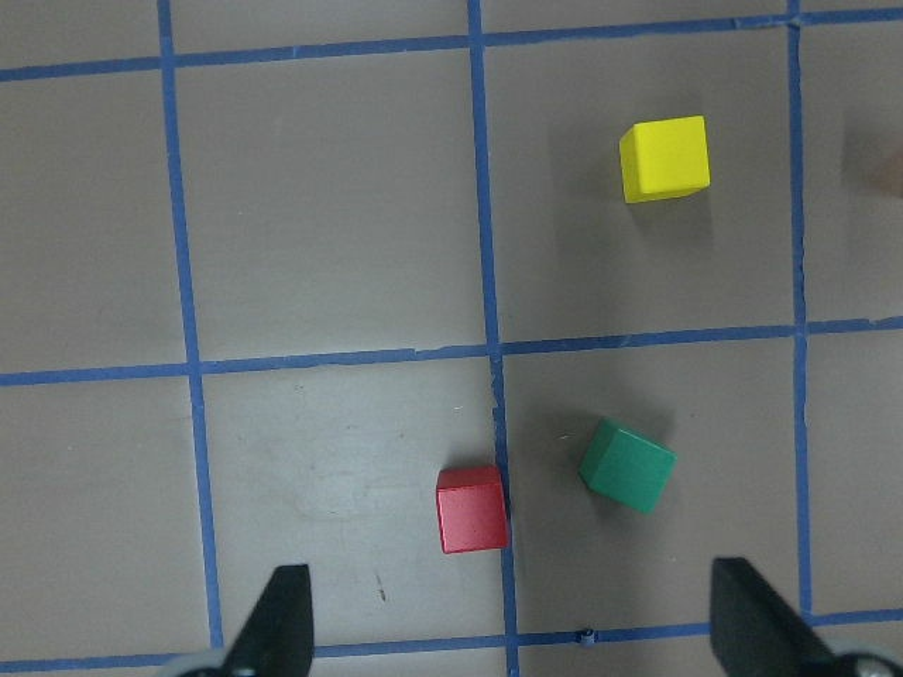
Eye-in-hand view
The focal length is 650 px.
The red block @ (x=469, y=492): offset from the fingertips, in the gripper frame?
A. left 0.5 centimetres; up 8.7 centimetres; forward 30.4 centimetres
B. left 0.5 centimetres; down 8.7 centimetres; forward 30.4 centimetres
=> B
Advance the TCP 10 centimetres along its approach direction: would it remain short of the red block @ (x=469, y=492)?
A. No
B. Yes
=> B
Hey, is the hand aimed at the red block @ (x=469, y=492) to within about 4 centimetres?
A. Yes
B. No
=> B
